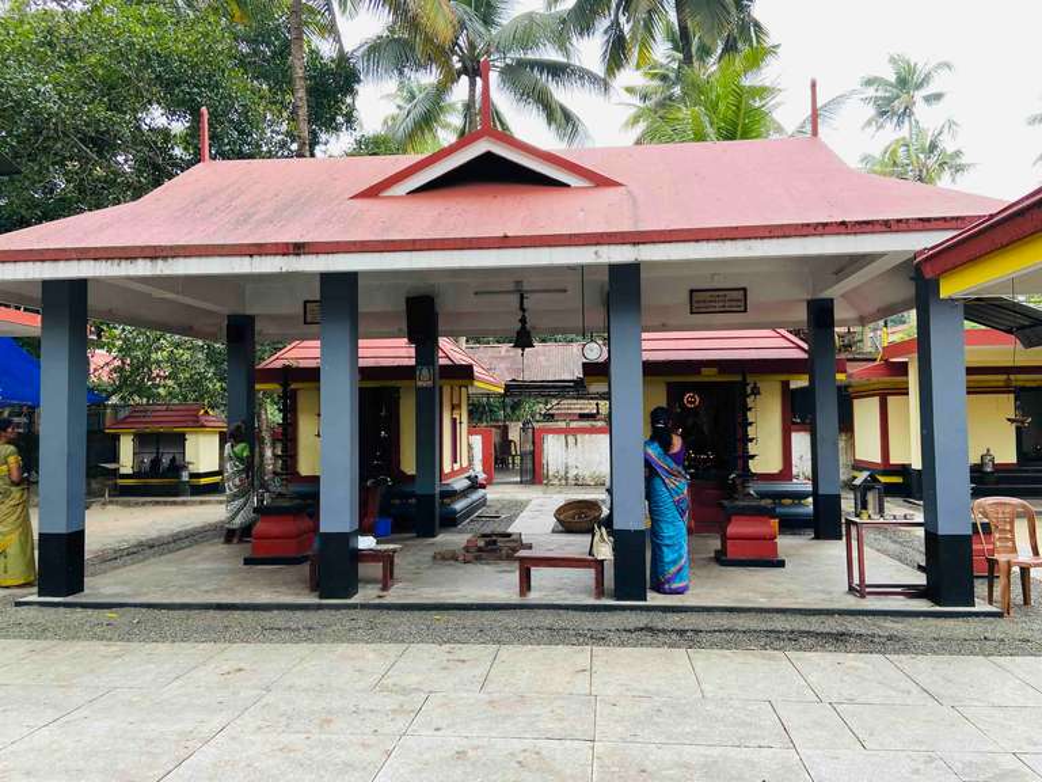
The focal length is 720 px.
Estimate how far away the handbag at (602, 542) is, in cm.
677.7
